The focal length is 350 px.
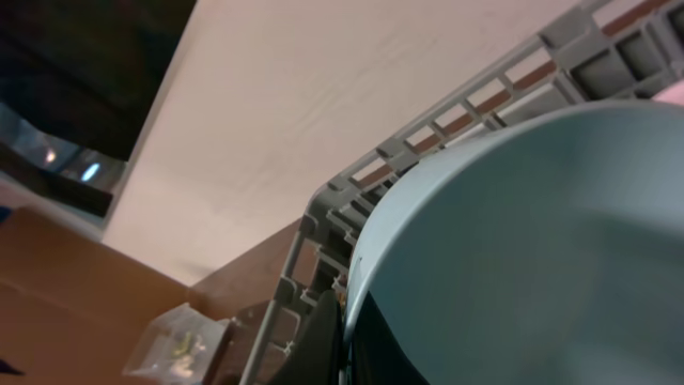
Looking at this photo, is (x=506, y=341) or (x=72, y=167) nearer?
(x=506, y=341)

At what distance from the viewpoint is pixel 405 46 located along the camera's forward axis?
17.33 inches

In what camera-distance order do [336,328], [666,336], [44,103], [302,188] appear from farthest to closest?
[44,103]
[302,188]
[666,336]
[336,328]

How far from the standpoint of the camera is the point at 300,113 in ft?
1.850

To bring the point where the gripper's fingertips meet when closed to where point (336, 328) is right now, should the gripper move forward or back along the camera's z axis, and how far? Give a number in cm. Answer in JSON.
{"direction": "back", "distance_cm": 2.5}

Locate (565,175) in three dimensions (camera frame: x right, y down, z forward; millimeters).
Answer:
(75, -5, 114)

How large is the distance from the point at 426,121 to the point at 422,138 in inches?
1.27

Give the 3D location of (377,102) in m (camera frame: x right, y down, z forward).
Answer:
(0.057, -0.130, 0.509)

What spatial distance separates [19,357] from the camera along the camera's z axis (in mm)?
980

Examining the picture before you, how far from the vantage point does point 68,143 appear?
1.086 metres

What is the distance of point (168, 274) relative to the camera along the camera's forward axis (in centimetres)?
128.2

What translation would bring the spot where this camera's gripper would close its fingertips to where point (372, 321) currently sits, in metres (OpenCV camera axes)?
(0.007, -0.008, -0.022)

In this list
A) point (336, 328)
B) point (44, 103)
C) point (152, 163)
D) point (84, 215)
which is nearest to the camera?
point (336, 328)

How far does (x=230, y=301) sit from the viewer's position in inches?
33.06

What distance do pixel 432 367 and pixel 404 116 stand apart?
428 millimetres

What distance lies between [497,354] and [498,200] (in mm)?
65

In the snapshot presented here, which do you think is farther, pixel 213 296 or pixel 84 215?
pixel 84 215

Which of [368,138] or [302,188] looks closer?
[368,138]

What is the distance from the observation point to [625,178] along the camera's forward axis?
0.361ft

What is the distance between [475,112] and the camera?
0.333 metres

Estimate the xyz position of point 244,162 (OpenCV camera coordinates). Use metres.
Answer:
(-0.188, -0.057, 0.690)

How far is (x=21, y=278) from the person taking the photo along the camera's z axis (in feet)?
3.458

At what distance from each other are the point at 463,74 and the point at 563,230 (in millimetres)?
369

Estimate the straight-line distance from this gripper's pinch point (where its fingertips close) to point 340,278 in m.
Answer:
0.350

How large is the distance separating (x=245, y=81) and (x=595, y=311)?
529 millimetres

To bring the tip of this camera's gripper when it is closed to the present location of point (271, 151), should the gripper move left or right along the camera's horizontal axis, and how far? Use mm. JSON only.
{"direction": "left", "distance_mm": 124}

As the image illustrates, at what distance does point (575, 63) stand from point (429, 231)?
0.255 m
